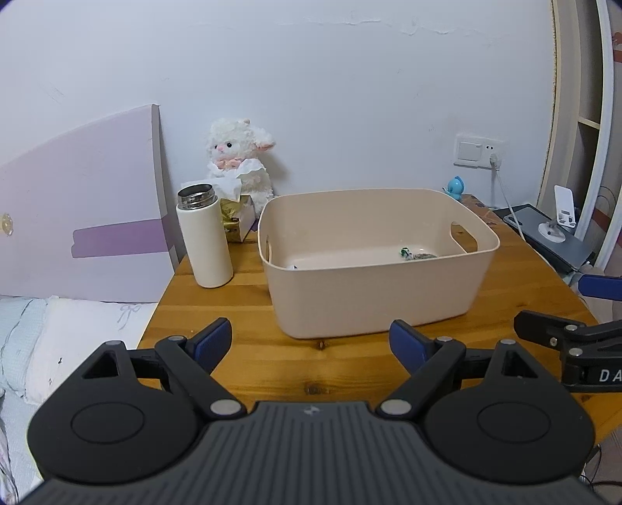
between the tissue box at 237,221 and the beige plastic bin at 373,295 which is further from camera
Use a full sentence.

Of the tissue box at 237,221 and the beige plastic bin at 373,295, the one with the larger depth is the tissue box.

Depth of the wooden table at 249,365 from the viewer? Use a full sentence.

Along the camera's viewing axis, the wooden table at 249,365 is 31.9 cm out.

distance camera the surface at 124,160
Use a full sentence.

The surface at 124,160 has a depth from the camera of 60.3 cm.

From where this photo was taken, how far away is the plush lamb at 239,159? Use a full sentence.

The distance between the camera and the plush lamb at 239,159 comes out to 59.6 cm.

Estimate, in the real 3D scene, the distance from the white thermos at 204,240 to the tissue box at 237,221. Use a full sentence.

distance from the white thermos at 204,240 to the tissue box at 237,221 is roughly 14.8 cm

